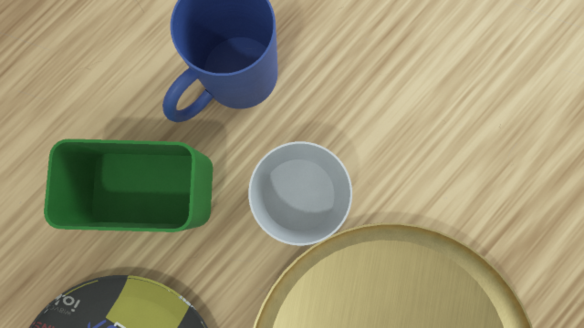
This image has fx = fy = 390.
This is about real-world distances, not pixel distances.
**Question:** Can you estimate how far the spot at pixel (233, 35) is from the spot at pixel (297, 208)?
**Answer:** 17.0 cm

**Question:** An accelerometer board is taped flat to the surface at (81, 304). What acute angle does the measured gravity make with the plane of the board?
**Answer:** 68 degrees

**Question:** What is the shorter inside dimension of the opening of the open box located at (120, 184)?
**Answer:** 6.1 cm

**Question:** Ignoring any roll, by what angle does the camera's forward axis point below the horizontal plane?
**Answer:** 84 degrees

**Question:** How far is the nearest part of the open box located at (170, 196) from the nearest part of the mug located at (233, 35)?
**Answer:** 1.9 cm

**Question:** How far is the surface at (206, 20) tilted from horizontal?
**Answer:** 89 degrees

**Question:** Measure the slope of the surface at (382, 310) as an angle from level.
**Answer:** 0 degrees

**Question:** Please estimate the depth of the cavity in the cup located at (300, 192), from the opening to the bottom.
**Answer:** 5.3 cm

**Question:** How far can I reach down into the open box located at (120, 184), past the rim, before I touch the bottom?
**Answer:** 6.4 cm

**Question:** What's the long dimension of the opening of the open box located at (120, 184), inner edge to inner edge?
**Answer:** 10.3 cm

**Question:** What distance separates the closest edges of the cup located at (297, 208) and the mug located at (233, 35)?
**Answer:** 5.2 cm

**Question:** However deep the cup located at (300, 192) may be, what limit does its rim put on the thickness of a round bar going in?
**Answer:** 7.5 cm

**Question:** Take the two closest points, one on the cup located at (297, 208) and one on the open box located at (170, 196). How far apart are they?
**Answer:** 4.0 cm

